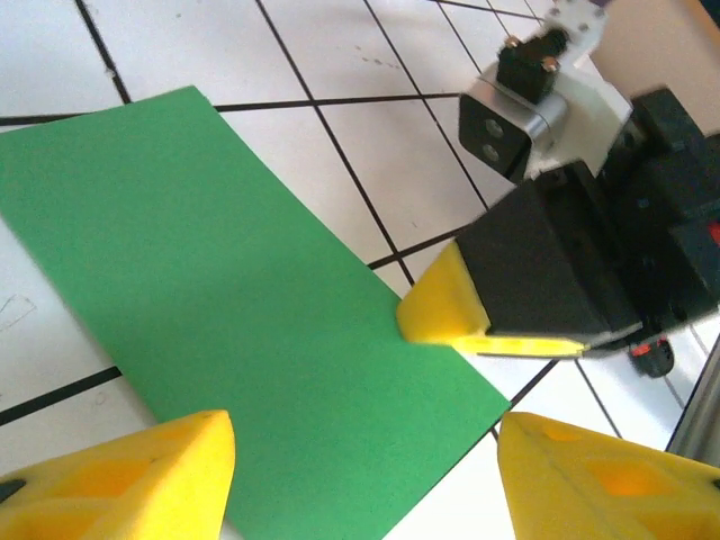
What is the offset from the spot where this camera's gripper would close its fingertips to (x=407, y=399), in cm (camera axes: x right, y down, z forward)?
(1.7, 1.2, 6.7)

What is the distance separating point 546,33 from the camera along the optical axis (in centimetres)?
17.3

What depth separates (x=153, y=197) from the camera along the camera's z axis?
7.01 inches

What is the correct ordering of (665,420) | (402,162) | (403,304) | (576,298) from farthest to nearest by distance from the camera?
1. (665,420)
2. (402,162)
3. (403,304)
4. (576,298)

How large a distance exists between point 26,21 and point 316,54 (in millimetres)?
147

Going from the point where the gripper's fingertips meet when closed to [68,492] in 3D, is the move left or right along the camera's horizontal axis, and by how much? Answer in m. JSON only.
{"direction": "left", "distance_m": 0.043}

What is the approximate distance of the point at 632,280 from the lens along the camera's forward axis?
0.144 meters

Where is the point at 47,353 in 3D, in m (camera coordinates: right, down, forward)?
(-0.098, 0.026, 0.140)

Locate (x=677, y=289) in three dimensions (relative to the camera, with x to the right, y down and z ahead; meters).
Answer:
(0.090, 0.005, 0.124)

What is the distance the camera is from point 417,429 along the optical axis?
0.516ft

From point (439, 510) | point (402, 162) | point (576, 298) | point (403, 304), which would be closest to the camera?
point (576, 298)

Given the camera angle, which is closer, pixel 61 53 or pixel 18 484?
pixel 18 484

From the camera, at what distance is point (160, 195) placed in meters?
0.180

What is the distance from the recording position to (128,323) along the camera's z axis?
0.509ft

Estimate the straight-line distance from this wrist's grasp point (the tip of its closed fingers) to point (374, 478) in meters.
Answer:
0.070

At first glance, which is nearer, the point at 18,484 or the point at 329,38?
the point at 18,484

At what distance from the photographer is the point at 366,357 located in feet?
0.550

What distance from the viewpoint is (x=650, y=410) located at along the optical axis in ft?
1.049

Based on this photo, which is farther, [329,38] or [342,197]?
[329,38]

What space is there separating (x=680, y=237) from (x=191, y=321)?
158 millimetres

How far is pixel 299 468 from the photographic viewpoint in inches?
6.00

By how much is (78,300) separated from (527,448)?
0.146 m

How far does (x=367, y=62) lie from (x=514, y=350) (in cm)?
22.4

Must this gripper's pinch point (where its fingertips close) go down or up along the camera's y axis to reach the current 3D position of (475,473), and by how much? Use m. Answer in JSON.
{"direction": "down", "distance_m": 0.062}

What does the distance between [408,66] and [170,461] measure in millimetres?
320

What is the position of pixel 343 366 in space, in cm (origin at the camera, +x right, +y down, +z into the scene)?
(-0.5, 3.5, 16.6)

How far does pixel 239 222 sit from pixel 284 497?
0.362 feet
